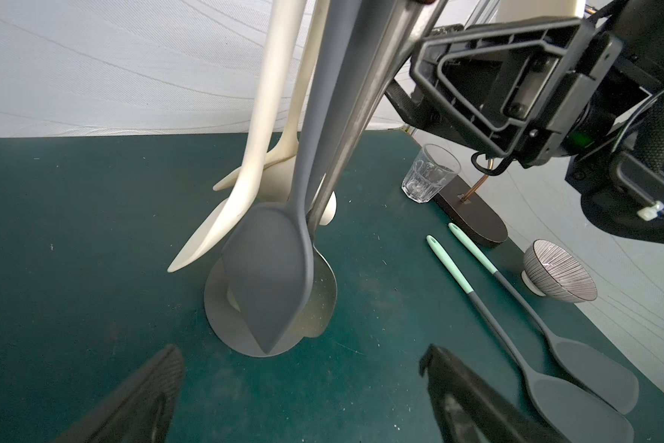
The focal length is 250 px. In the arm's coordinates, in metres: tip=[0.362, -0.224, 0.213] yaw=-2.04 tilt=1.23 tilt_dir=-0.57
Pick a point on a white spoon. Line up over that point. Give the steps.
White spoon: at (214, 232)
Going straight down, the gripper lands at: (244, 423)
Error right in the picture ≈ -0.051 m
Error up in the picture ≈ 0.087 m
Picture right, in the arm's axes = (cos(yaw), sin(yaw)) = (cos(-2.04), sin(-2.04)) = (-0.452, -0.892)
Picture up, in the arm's axes = (-sin(yaw), cos(yaw)) = (0.892, -0.452)
Move = error right × picture right + error up × picture up = -0.051 × (-0.452, -0.892) + 0.087 × (0.892, -0.452) = (0.101, 0.006) m
Goal = tip + move = (0.362, -0.224) + (0.101, 0.006) = (0.463, -0.218) m
Distance to move = √(0.101² + 0.006²) = 0.101 m
Lined up to begin with (within 0.02 m)? 0.101 ≥ 0.02, so no
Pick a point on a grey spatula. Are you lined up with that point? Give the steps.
Grey spatula: at (580, 416)
Going straight down, the gripper lands at: (244, 423)
Error right in the picture ≈ 0.403 m
Error up in the picture ≈ 0.015 m
Picture right, in the arm's axes = (cos(yaw), sin(yaw)) = (cos(-2.04), sin(-2.04)) = (-0.452, -0.892)
Picture up, in the arm's axes = (-sin(yaw), cos(yaw)) = (0.892, -0.452)
Move = error right × picture right + error up × picture up = 0.403 × (-0.452, -0.892) + 0.015 × (0.892, -0.452) = (-0.169, -0.366) m
Goal = tip + move = (0.362, -0.224) + (-0.169, -0.366) = (0.193, -0.590) m
Distance to move = √((-0.169)² + (-0.366)²) = 0.403 m
Lined up (within 0.02 m)? 0.403 ≥ 0.02, so no
